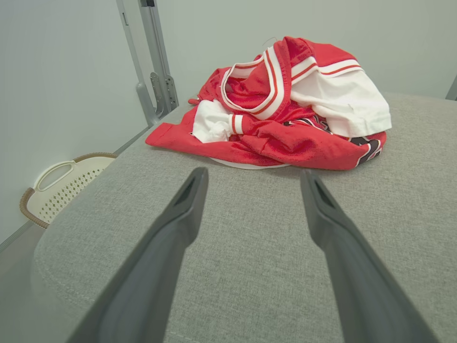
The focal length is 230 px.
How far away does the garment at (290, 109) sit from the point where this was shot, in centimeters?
26.4 centimeters, roughly.

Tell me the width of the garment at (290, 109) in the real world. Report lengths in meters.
0.144 meters or so.

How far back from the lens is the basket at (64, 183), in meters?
Maybe 0.580 meters.

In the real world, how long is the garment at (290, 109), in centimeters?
It's 29.8 centimeters long.

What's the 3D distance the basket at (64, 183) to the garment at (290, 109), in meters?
It comes to 0.617 meters.

